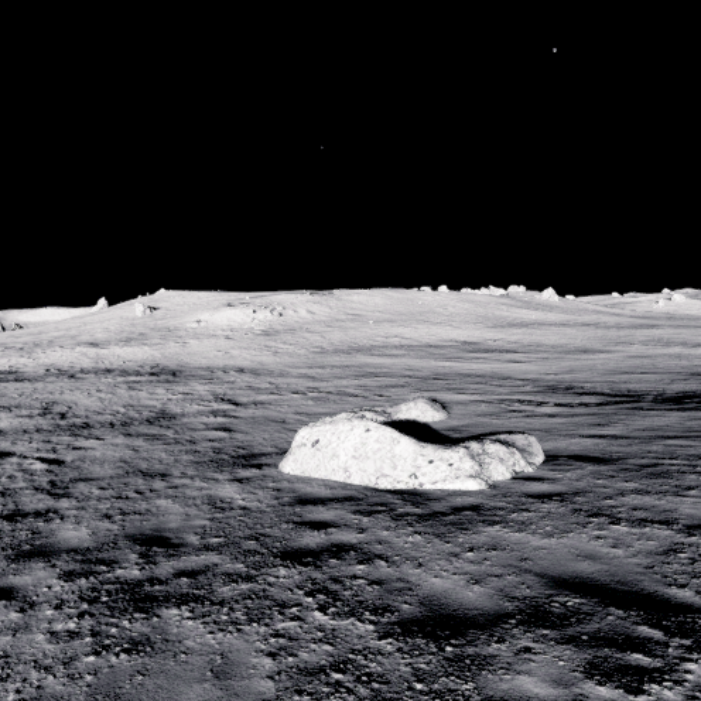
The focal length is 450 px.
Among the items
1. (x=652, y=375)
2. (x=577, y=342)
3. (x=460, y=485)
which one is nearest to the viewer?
(x=460, y=485)

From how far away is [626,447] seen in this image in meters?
10.6

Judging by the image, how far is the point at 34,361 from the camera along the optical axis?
40.0 meters

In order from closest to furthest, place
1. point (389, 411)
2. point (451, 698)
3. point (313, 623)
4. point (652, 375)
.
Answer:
point (451, 698) < point (313, 623) < point (389, 411) < point (652, 375)

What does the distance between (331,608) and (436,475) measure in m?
4.27

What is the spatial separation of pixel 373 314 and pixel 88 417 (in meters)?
47.0

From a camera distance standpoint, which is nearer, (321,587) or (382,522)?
(321,587)

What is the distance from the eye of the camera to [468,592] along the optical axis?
15.7 ft

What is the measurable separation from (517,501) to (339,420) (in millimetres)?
7680

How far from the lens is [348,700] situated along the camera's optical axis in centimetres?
340

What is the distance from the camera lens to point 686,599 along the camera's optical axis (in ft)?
14.8

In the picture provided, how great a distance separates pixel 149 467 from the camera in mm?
10909

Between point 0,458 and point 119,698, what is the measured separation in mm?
11444

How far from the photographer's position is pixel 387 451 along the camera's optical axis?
29.6ft

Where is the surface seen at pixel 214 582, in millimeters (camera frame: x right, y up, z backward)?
(-1606, -2707, -5257)

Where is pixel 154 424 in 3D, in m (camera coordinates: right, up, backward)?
(-6.98, -2.64, -15.64)

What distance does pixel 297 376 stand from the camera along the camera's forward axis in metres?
27.8

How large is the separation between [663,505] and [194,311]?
67633 mm

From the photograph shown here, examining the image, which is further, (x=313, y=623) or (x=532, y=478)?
(x=532, y=478)

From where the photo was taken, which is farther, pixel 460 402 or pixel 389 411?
pixel 460 402

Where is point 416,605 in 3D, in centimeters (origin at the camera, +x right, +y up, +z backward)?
(62, -250, -460)

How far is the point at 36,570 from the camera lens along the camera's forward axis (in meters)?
5.81

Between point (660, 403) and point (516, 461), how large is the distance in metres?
10.2
